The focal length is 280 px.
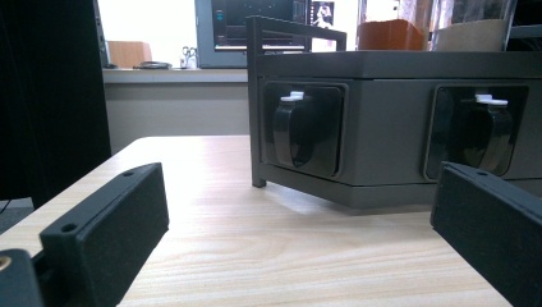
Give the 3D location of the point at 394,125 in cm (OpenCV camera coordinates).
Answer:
(8.9, -2.0, 20.0)

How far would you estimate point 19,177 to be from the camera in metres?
1.169

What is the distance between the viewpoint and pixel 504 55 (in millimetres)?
199

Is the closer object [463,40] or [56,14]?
[463,40]

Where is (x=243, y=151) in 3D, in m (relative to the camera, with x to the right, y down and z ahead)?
(-0.040, -0.004, 0.409)

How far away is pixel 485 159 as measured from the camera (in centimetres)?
20.0

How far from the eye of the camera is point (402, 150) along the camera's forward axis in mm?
207

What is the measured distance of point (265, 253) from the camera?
0.582ft

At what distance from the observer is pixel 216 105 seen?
1.581 m

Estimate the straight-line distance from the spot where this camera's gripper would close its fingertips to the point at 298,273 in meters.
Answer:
0.077

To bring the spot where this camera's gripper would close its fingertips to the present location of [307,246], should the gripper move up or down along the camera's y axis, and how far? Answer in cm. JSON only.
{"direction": "down", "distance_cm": 5.4}

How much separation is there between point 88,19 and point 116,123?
22.44 inches

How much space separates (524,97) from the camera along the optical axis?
0.205 m

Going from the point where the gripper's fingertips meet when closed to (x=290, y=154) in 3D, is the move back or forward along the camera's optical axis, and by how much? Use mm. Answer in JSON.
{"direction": "forward", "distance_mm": 93}

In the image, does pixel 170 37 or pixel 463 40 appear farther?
pixel 170 37

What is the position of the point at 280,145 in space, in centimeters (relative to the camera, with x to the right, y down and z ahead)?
(0.7, -0.7, 20.8)

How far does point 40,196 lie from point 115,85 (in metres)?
0.649

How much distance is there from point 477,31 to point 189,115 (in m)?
1.495

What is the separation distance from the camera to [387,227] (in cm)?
20.9

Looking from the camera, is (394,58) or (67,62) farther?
(67,62)

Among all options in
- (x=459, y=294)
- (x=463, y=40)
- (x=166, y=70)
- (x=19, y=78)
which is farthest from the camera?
(x=166, y=70)

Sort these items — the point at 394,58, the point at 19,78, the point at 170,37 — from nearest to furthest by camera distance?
the point at 394,58
the point at 19,78
the point at 170,37

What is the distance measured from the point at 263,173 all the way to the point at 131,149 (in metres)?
0.262

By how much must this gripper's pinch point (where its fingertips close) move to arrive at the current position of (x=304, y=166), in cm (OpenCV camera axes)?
(1.8, 0.3, 11.6)

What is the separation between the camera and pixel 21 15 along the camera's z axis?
108.7 centimetres

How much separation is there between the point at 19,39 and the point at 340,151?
1.446 m

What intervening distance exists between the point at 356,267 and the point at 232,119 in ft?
4.915
